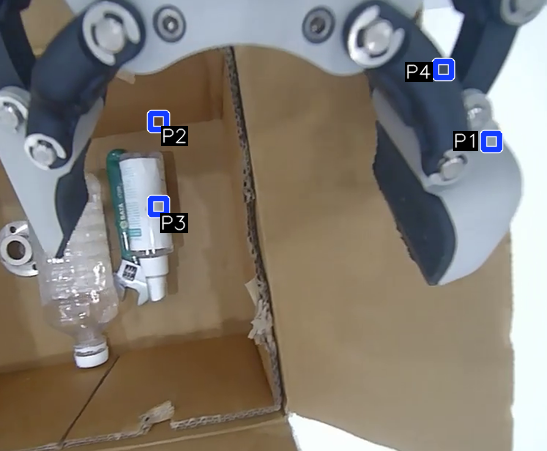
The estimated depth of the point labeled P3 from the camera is 311 mm.
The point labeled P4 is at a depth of 70 mm.
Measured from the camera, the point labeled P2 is 326 mm away.
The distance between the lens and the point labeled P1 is 87 mm.
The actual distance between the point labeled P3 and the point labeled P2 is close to 79 mm.
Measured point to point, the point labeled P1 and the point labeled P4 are 27 mm apart.
